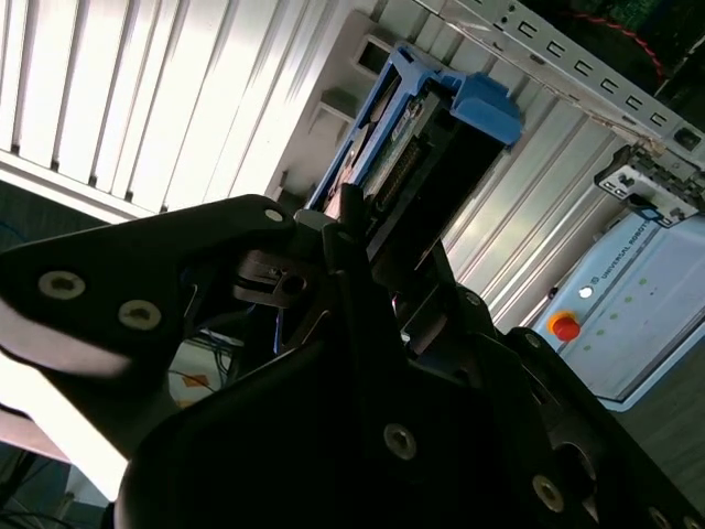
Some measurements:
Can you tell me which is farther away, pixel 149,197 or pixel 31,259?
pixel 149,197
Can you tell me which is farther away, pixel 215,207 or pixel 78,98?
pixel 78,98
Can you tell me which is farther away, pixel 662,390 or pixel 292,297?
pixel 662,390
